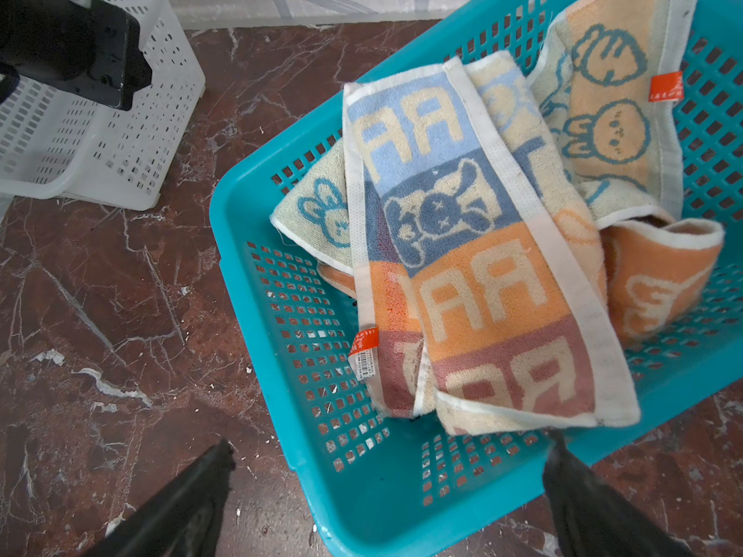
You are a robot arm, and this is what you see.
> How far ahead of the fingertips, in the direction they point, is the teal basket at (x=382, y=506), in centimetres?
4.3 centimetres
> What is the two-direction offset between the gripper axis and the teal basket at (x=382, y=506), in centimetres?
right 0.1 centimetres / down 10.0 centimetres
